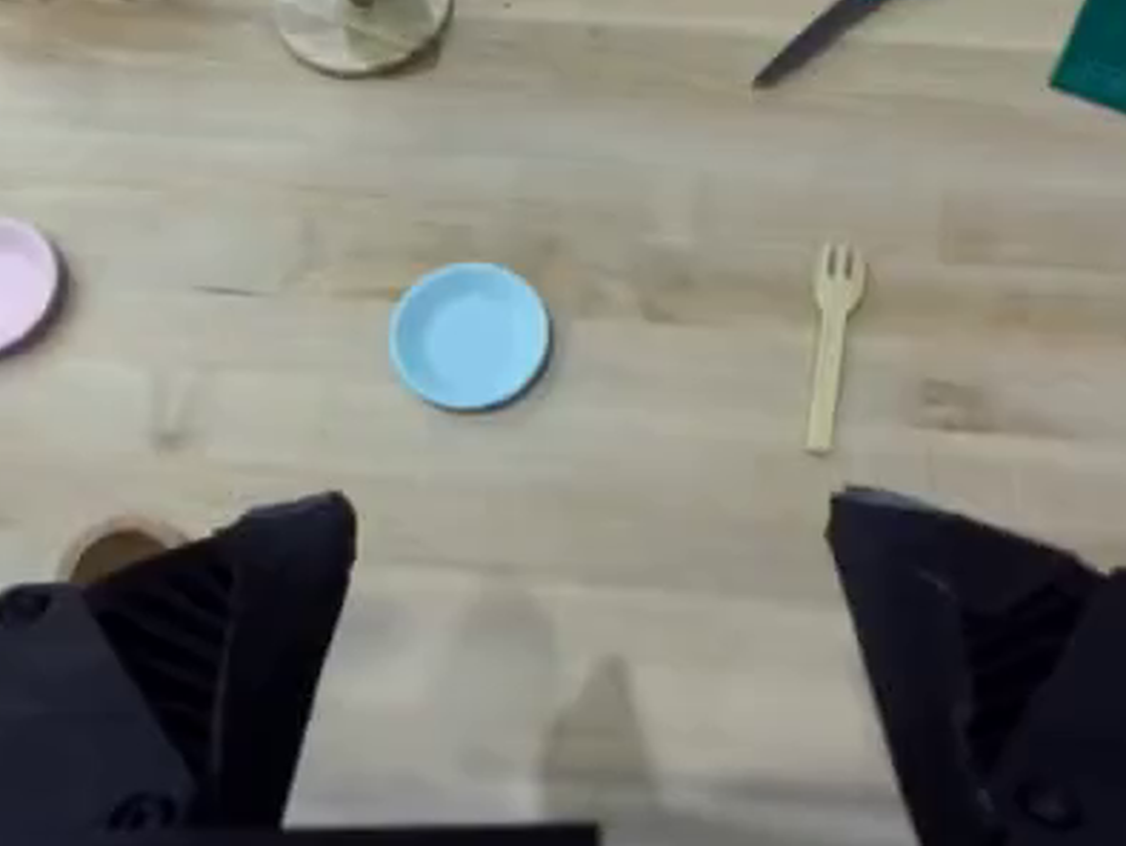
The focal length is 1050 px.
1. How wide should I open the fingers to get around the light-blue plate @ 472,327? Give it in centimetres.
7.9 centimetres
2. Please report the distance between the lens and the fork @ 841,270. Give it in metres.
0.530 metres
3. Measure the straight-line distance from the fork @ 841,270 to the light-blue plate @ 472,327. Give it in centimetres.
18.8 centimetres
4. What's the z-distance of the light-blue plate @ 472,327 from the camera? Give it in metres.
0.525 metres
